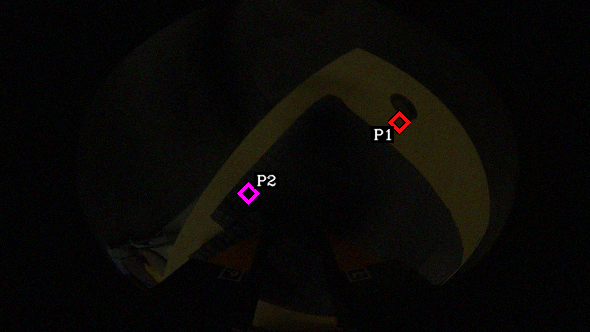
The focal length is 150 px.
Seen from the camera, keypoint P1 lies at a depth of 174 millimetres.
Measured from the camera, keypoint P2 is 146 millimetres away.
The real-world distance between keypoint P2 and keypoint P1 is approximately 236 millimetres.
